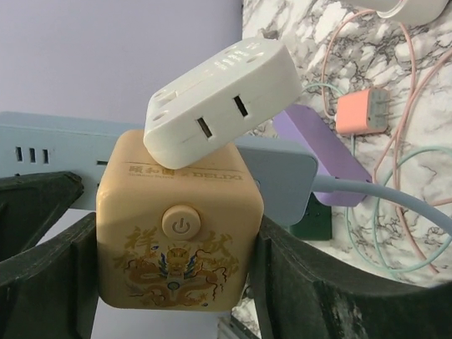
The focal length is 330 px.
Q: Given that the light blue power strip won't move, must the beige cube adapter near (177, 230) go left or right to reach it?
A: left
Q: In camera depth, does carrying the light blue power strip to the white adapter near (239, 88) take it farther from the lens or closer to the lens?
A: closer
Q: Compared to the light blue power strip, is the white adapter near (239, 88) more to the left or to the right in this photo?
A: right
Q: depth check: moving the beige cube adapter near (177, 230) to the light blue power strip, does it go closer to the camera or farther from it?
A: farther
